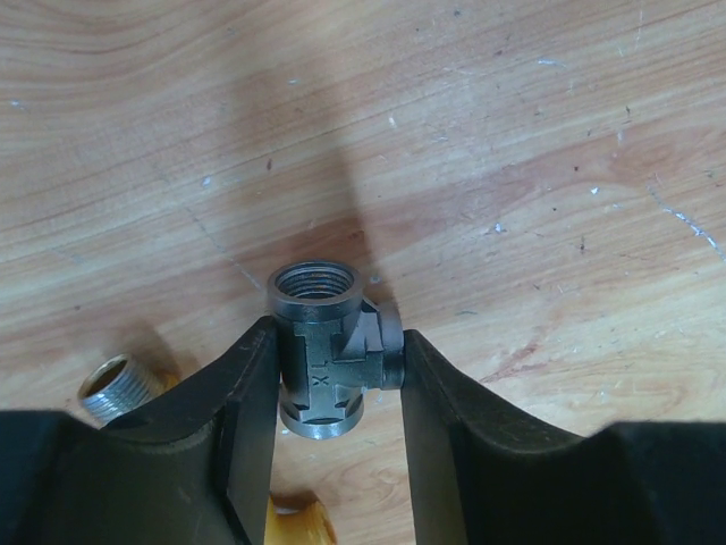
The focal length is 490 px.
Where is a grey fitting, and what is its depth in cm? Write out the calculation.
Location: (315, 375)
Opposite edges: (330, 261), (347, 431)
Size in pixels = √((347 - 330)² + (431 - 261)²) = 171 px
True size ≈ 5.0 cm
Distance = focal length · true size / size in pixels = 490 · 5.0 / 171 = 14.3 cm
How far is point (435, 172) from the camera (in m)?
0.136
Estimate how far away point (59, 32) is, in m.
0.115
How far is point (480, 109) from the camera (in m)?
0.130
